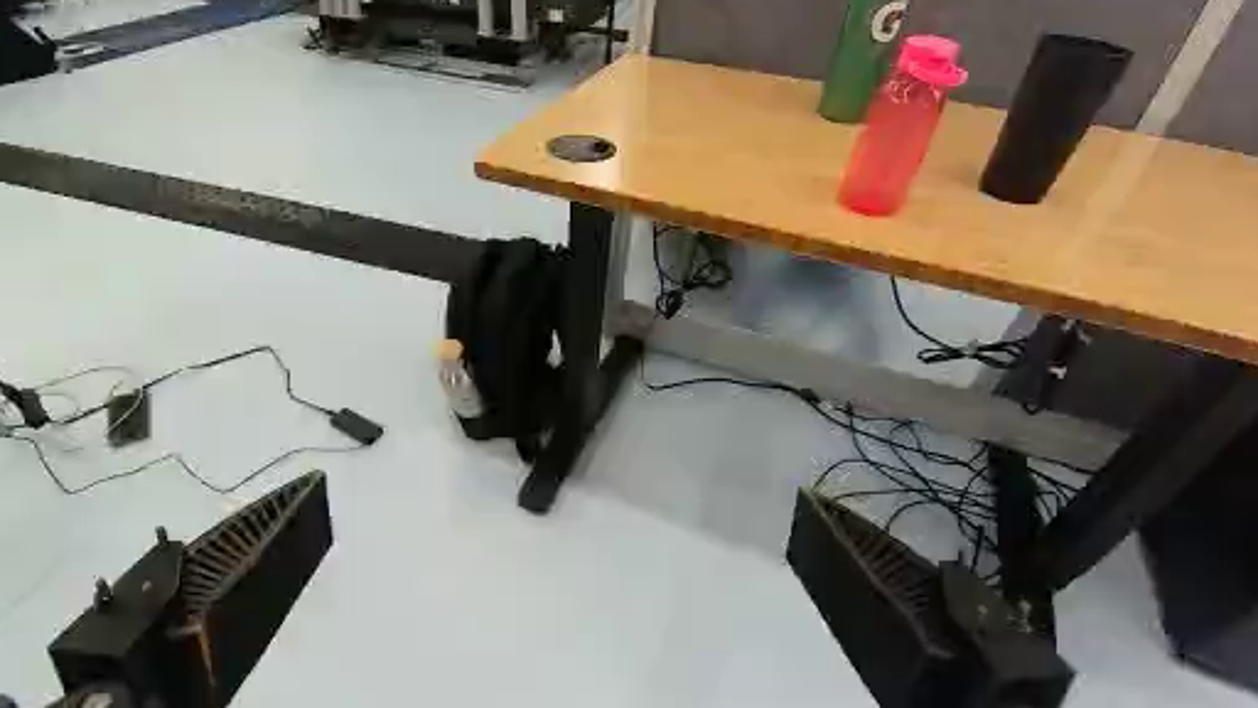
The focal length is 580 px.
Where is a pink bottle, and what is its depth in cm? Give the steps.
Location: (905, 126)
Edges: (867, 109), (931, 141)
Size in the image = sqrt((931 - 867)^2 + (141 - 109)^2) = 72 px
Actual size: about 7.2 cm
Distance = focal length * actual size / size in the image = 580 * 7.2 / 72 = 58.0 cm
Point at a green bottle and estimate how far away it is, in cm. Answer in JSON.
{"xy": [871, 43], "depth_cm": 81.2}
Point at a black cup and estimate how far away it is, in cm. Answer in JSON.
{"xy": [1055, 119], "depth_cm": 63.1}
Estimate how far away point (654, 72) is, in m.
1.053
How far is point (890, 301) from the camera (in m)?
1.411
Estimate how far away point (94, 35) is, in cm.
384.6
